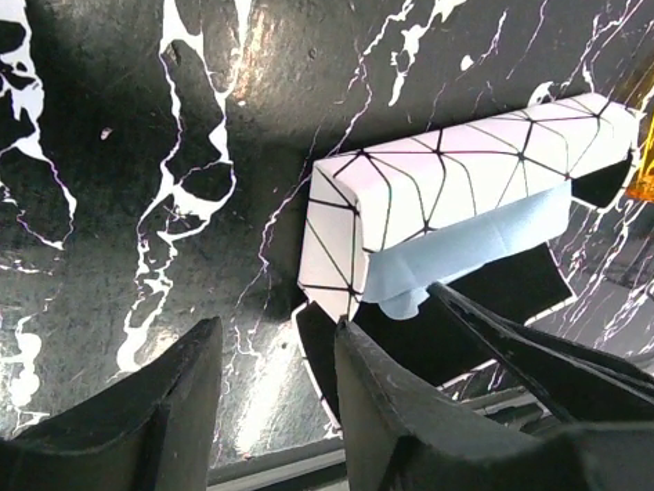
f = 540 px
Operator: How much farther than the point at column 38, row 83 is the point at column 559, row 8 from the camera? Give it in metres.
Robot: About 0.099 m
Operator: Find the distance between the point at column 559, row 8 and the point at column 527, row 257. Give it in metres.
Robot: About 0.120 m
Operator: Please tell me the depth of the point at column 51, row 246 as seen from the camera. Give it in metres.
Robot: About 0.140 m
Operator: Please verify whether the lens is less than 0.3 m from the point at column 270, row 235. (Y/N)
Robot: Y
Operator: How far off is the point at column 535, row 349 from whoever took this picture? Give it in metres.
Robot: About 0.162 m
